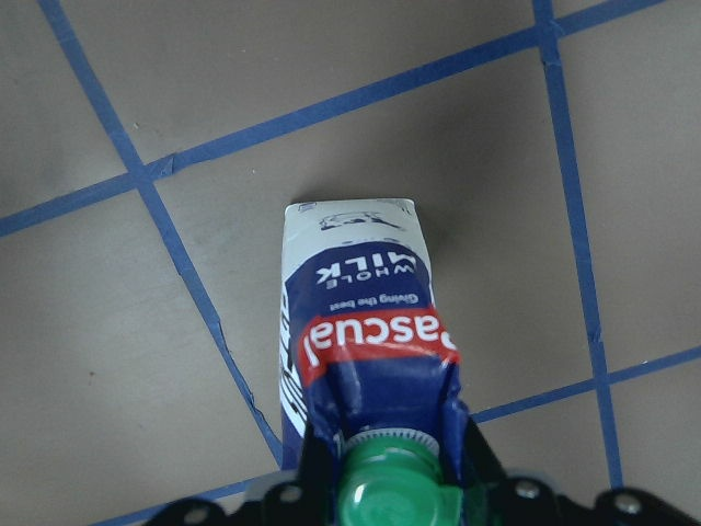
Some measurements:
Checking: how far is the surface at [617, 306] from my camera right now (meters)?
0.337

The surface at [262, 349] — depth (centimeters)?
33.7

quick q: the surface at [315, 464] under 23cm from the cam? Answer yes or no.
yes

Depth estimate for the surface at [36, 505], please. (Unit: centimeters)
38.4

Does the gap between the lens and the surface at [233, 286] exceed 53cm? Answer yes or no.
no

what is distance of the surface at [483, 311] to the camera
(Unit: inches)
13.1

